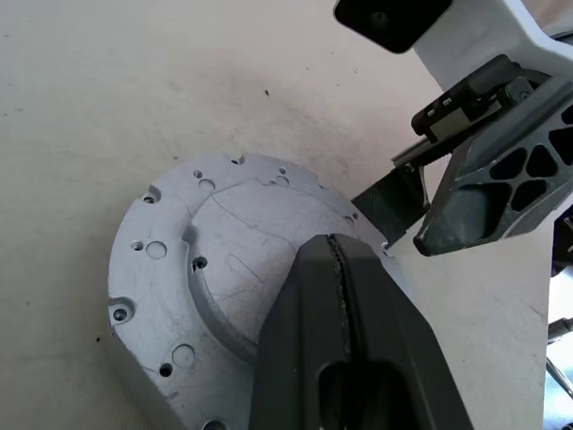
The difference in camera distance, the lid at [205, 268] minus the spot at pixel [353, 325], is 30 mm.
The distance from the spot at pixel [353, 325] to the lid at [205, 268] is 44 mm.
Between the spot at pixel [297, 222] and the spot at pixel [458, 164], the distance is 49 mm.
From the viewpoint of this photo, the spot at pixel [63, 232] is 122 mm away.
Between the spot at pixel [70, 169] and the spot at pixel [458, 164], the one closer to the camera is the spot at pixel [458, 164].
The depth gap between the spot at pixel [297, 222] and the farther spot at pixel [512, 317] is 88 mm.
